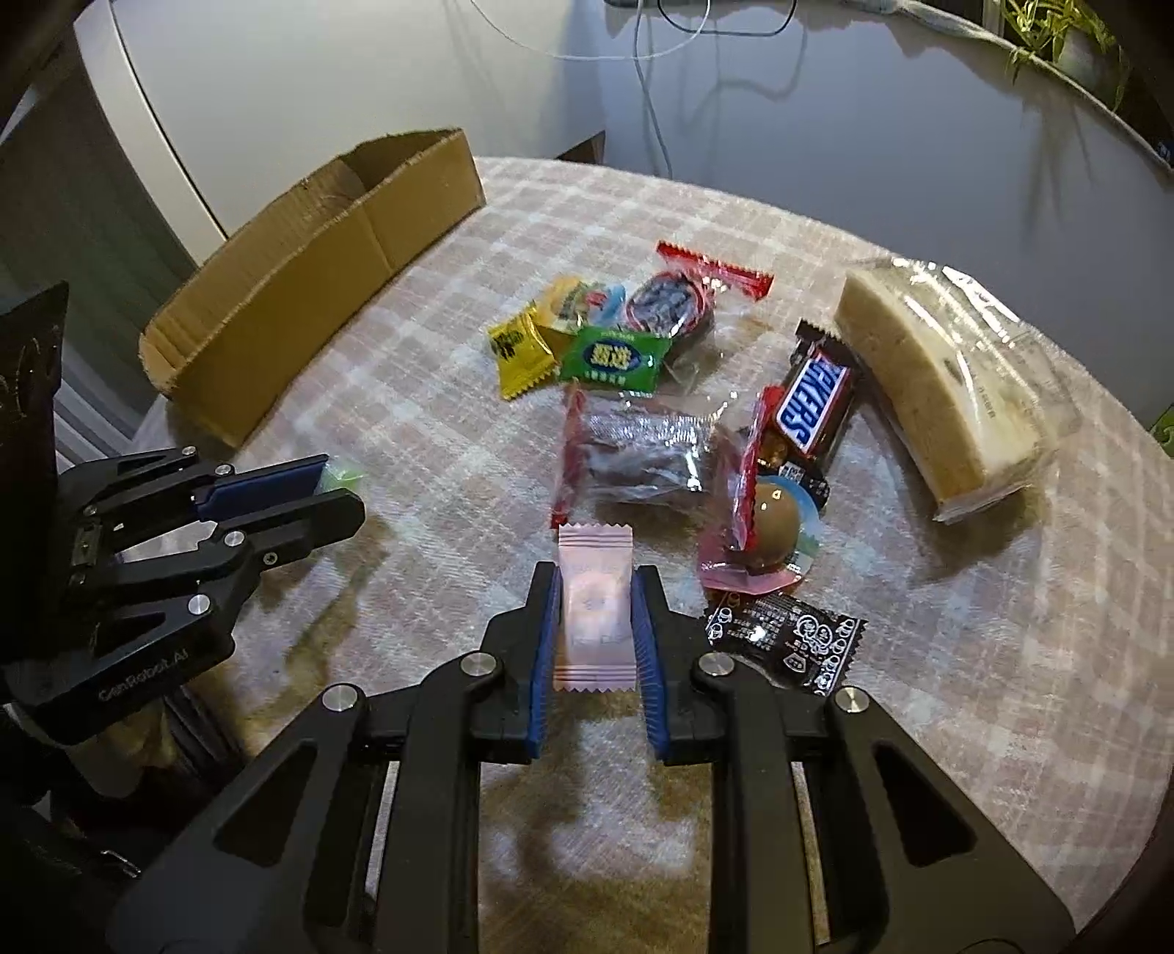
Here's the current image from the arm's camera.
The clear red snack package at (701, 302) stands 0.03 metres high.
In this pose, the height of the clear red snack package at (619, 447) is 0.03 metres.
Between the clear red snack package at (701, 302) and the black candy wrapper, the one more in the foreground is the black candy wrapper.
